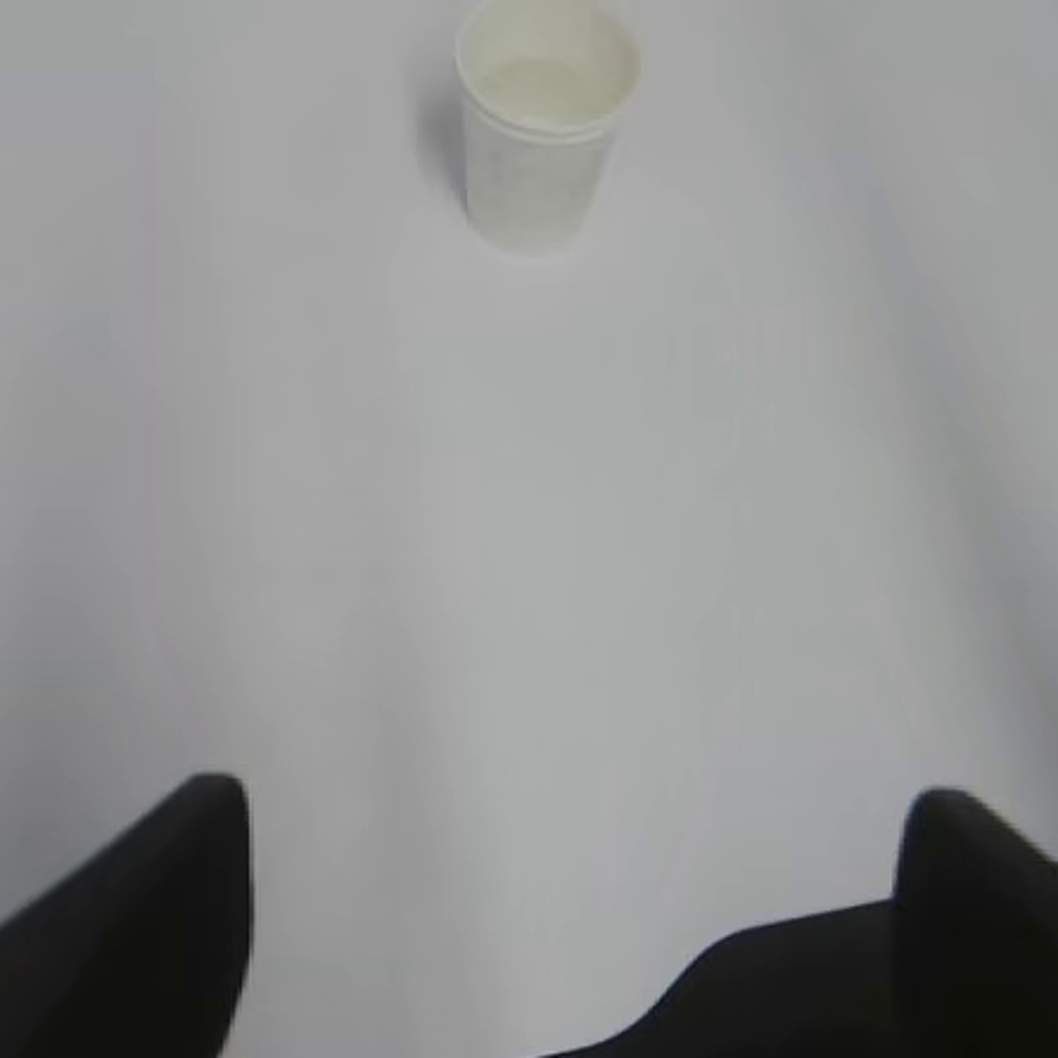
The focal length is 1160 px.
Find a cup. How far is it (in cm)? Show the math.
Location: (546, 65)
Edges: (463, 126), (615, 126)
Apparent size = 615 − 463 = 152 px
Real size ≈ 5.6 cm
Distance = focal length × real size / apparent size = 1160 × 5.6 / 152 = 42.7 cm
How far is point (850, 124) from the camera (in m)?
0.545
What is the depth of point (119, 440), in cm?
43.7
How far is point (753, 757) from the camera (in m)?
0.416
